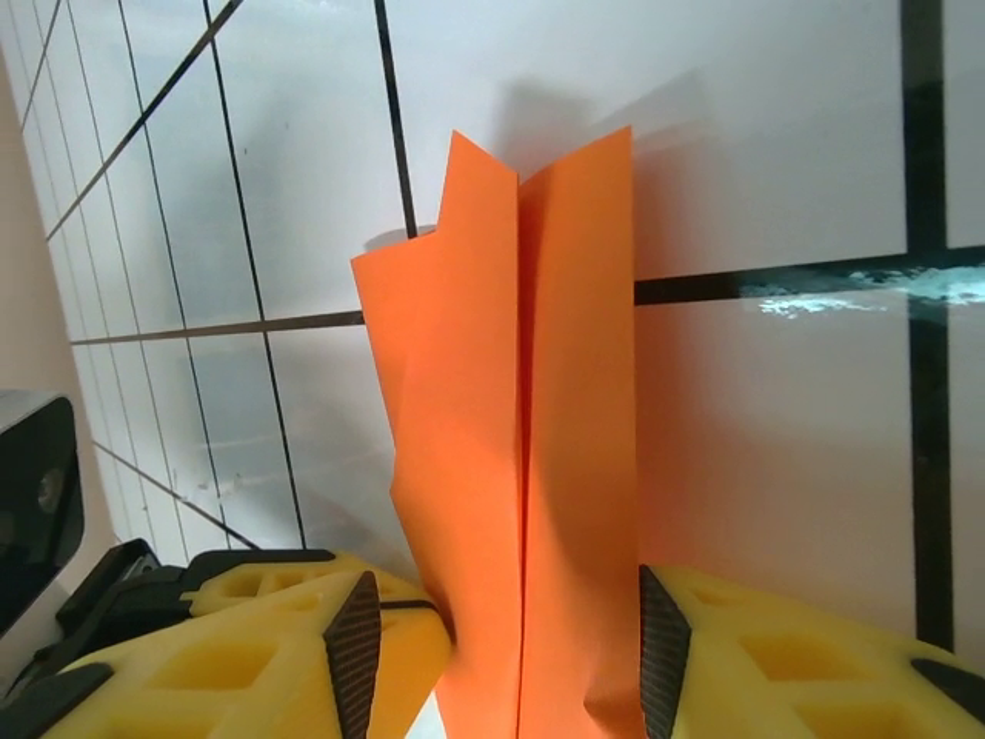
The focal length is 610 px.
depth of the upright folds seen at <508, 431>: 120 millimetres.
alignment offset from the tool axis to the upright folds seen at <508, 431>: 1 millimetre right, 9 millimetres up.
